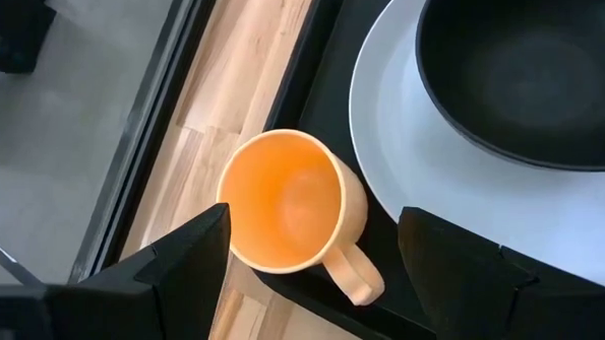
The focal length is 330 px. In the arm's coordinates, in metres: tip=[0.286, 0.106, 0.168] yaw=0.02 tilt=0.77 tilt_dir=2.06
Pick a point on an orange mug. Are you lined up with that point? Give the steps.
Orange mug: pixel (287, 203)
Where the gripper would land if it went straight down: (383, 246)
Error right in the image: about -0.072 m
Error up in the image: about 0.035 m
Image right, in the arm's axes = (cos(yaw), sin(yaw)) = (cos(0.02), sin(0.02)) = (1.000, 0.020)
Image up, in the arm's axes = (-sin(yaw), cos(yaw)) = (-0.020, 1.000)
Move = error right * image right + error up * image up = -0.072 * (1.000, 0.020) + 0.035 * (-0.020, 1.000) = (-0.073, 0.034) m
Goal = tip + move = (0.286, 0.106) + (-0.073, 0.034) = (0.213, 0.140) m
Distance to move = sqrt((-0.073)^2 + 0.034^2) = 0.081 m
Lined up (within 0.02 m)? 0.081 >= 0.02, so no
